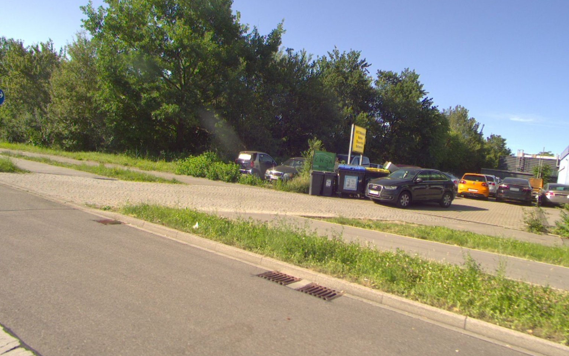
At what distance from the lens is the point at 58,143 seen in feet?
81.2

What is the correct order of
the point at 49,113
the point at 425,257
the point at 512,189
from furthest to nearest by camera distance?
the point at 49,113 > the point at 512,189 > the point at 425,257

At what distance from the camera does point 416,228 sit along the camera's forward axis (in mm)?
9872

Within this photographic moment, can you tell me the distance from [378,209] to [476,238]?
4.55 meters

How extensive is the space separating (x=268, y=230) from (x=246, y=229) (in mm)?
469

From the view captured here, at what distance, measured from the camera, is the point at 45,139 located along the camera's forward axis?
2488 cm

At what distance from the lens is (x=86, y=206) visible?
8.98 m

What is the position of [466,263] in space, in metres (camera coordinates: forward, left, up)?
(5.86, -2.98, -1.34)

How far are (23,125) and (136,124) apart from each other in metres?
8.27

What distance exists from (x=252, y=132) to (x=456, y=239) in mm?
16333

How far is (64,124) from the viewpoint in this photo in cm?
2433

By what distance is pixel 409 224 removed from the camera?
1106 centimetres

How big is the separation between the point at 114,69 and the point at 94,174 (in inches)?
319

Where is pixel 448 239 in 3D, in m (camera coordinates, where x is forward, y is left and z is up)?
(8.70, -3.99, -1.43)

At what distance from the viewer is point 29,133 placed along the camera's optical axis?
2504cm

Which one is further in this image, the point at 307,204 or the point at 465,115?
the point at 465,115

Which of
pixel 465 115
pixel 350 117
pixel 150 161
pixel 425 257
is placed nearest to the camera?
pixel 425 257

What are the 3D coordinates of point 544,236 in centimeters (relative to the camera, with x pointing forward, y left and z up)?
(1072, -785, -169)

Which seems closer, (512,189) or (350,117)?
(512,189)

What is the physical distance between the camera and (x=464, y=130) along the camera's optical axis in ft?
172

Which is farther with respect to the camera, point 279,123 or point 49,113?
point 279,123

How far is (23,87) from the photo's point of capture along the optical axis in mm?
26144

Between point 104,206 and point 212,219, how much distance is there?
3429 millimetres
